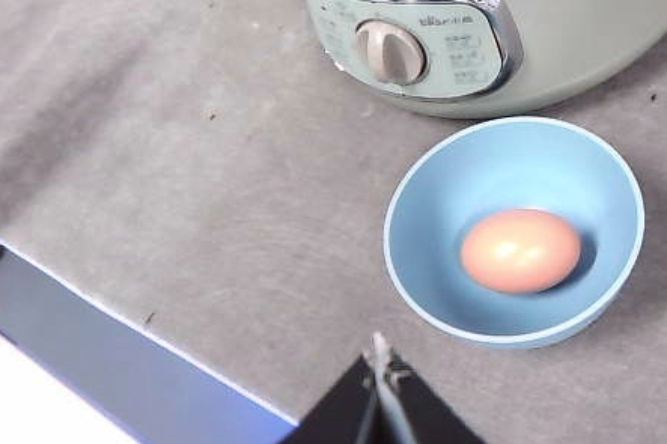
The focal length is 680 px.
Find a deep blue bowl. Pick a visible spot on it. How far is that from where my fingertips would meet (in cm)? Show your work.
Where the fingertips would meet: at (380, 369), depth ~ 13.4 cm
Deep blue bowl: at (417, 218), depth ~ 35.5 cm
Forward = object depth - fingertip depth = 35.5 - 13.4 = 22.1 cm
Right of the fingertips ~ 1.9 cm
Down from the fingertips ~ -3.6 cm
Straight-line distance = sqrt(forward**2 + right**2 + down**2) = sqrt(22.1**2 + 1.9**2 + (-3.6)**2) = 22.5 cm
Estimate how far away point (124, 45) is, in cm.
57.6
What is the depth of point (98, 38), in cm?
59.2
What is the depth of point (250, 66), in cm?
51.3
